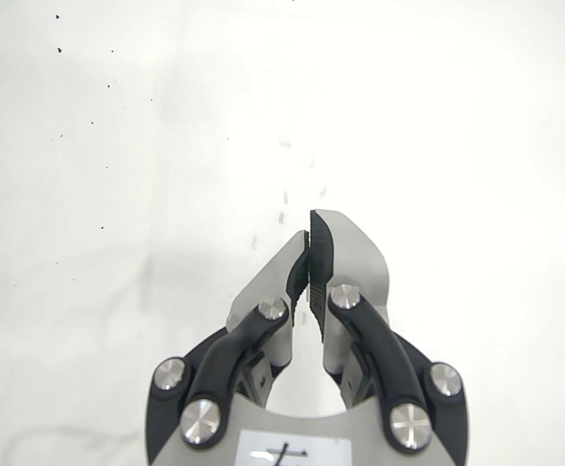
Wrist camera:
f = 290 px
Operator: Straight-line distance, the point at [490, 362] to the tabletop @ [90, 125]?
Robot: Around 30.6 centimetres
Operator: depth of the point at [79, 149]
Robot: Around 17.6 centimetres
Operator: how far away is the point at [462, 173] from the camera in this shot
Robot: Around 19.3 centimetres
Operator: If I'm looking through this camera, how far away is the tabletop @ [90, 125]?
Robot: Around 17.8 centimetres
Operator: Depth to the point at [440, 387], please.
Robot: Around 6.6 centimetres
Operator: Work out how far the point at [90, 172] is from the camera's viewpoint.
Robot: Around 17.5 centimetres
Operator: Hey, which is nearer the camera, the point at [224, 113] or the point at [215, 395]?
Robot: The point at [215, 395]
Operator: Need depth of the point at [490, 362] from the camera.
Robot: Around 18.3 centimetres
